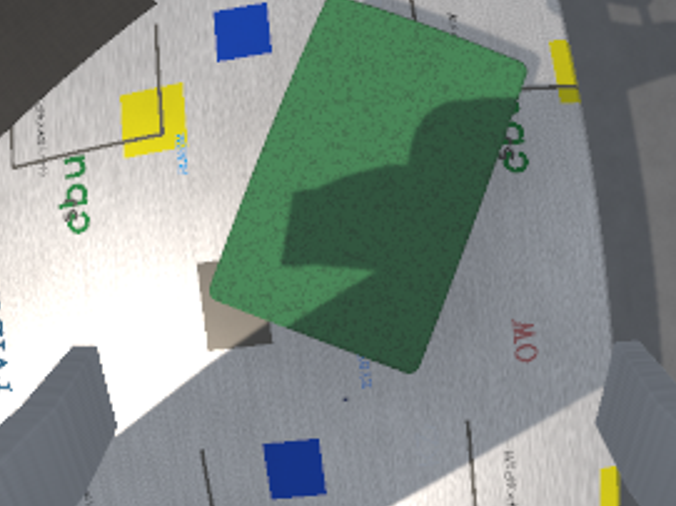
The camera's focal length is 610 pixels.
Measure how much further back the point at (8, 360) is relative to the point at (460, 168).
[1] 2.0 cm
[2] 5.9 cm
[3] 3.4 cm
[4] 10.2 cm
3
Please report the distance between the lens and the sponge at (370, 183).
[1] 17.7 cm
[2] 24.9 cm
1
Compute the depth of the point at (320, 238) in camera coordinates.
[1] 4.0 cm
[2] 17.6 cm
[3] 10.7 cm
[4] 6.5 cm
2
Range to the point at (552, 442)?
[1] 5.1 cm
[2] 20.0 cm
[3] 39.6 cm
[4] 10.1 cm
2
how far between the sponge at (370, 183) and the point at (552, 442)
[1] 24.0 cm
[2] 5.2 cm
[3] 11.2 cm
[4] 2.4 cm
3
What depth does the camera see the point at (560, 108) at?
[1] 9.6 cm
[2] 20.6 cm
2
